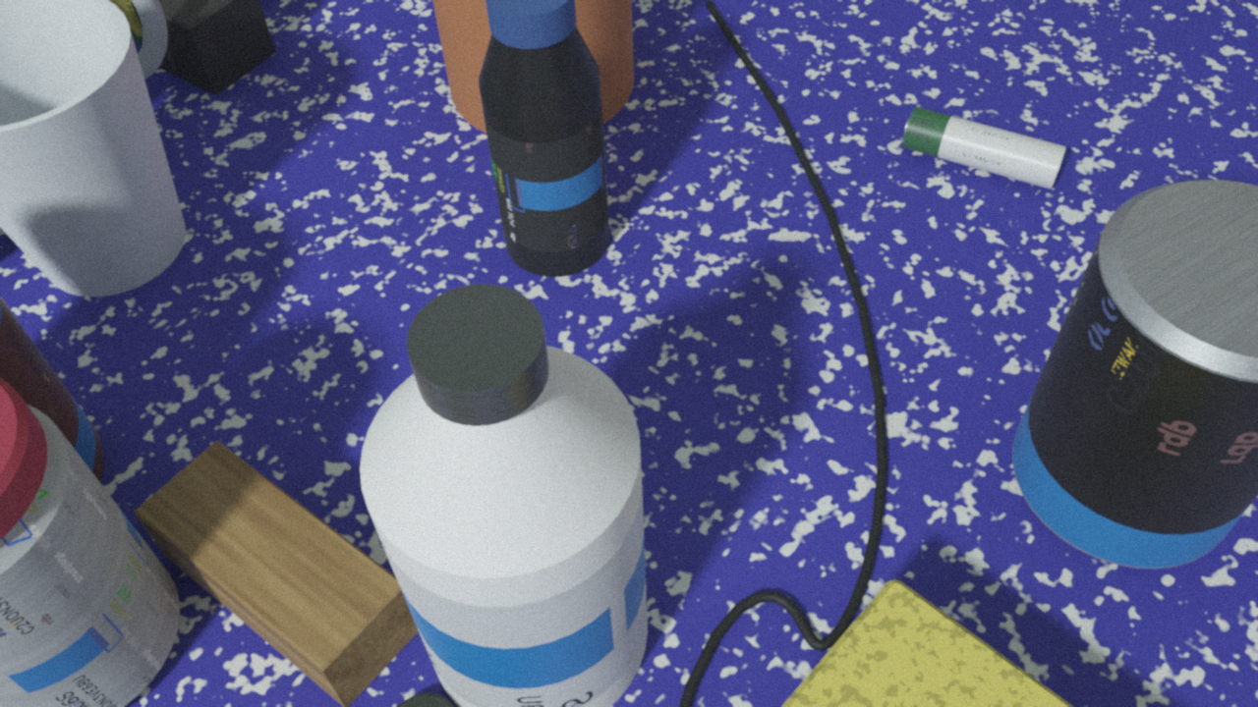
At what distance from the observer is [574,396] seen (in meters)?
0.266

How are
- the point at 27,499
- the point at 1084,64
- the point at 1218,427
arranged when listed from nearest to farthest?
the point at 27,499
the point at 1218,427
the point at 1084,64

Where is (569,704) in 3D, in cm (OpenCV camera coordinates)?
(-1.7, 10.2, 32.9)

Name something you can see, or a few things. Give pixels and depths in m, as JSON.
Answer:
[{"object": "bottle", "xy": [511, 508], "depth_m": 0.256}]

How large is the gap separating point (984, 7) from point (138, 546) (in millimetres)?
455

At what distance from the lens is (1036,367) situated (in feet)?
1.389

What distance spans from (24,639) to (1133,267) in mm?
314

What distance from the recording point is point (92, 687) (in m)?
0.331

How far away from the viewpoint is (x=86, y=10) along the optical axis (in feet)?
1.399

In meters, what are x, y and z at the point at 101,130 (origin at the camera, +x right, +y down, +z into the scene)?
(-0.186, -0.079, 0.399)

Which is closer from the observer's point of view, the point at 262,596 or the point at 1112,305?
the point at 1112,305

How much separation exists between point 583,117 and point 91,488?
0.200 m

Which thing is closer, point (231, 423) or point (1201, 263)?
point (1201, 263)

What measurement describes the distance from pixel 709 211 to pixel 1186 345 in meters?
0.225

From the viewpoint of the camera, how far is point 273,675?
1.174 ft

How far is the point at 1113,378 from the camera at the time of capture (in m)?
0.317

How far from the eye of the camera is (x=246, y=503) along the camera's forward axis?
36.0 cm

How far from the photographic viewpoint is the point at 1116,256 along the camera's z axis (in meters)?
0.310
